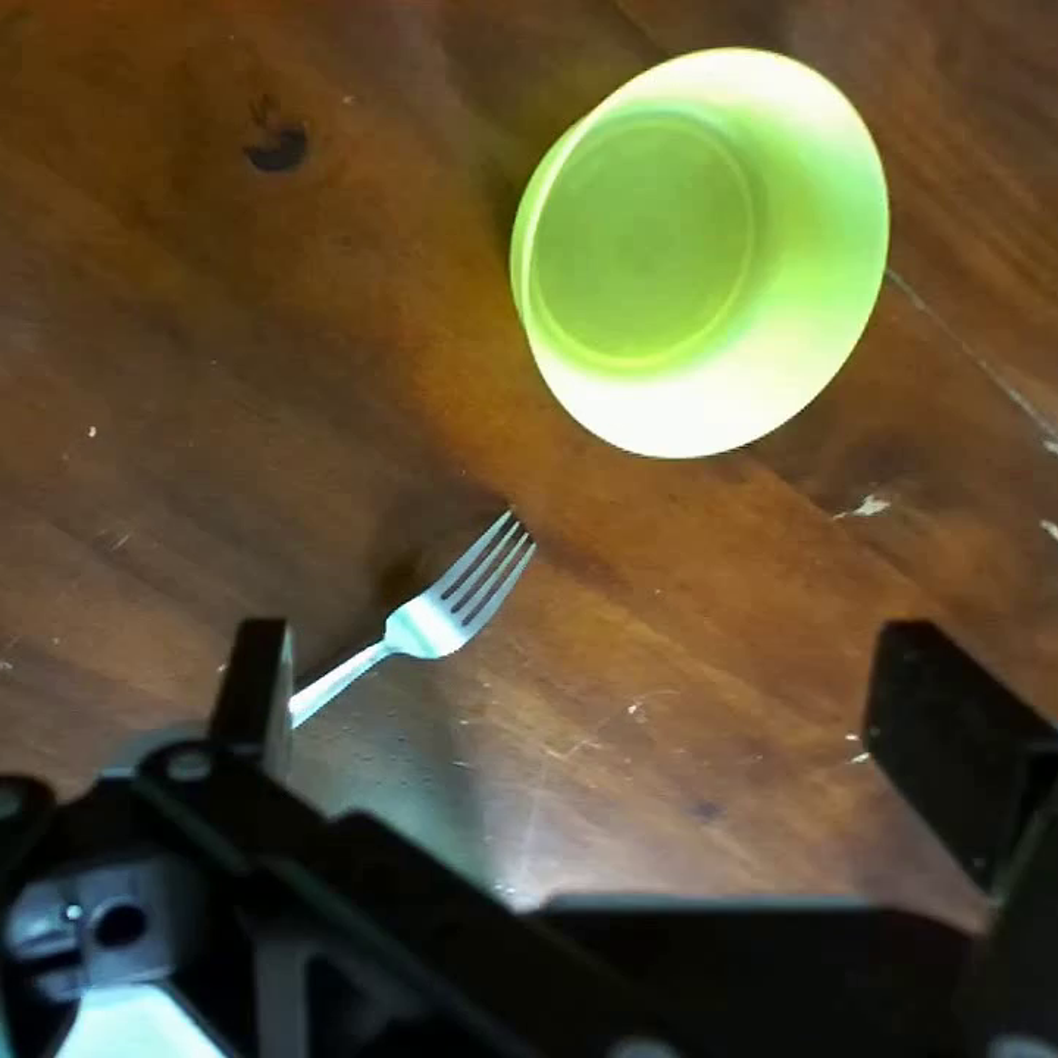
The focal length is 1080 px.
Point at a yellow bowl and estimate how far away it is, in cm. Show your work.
Pixel: (704, 207)
Endpoints: (590, 113), (818, 392)
Apparent size = sqrt((818 - 590)^2 + (392 - 113)^2) = 360 px
Physical size: about 11.6 cm
Distance from the camera = focal length * physical size / apparent size = 1080 * 11.6 / 360 = 34.8 cm
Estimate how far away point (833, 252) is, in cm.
35.1
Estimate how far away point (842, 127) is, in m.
0.321
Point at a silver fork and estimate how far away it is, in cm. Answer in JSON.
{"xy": [450, 612], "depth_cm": 38.3}
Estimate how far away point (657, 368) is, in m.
0.380
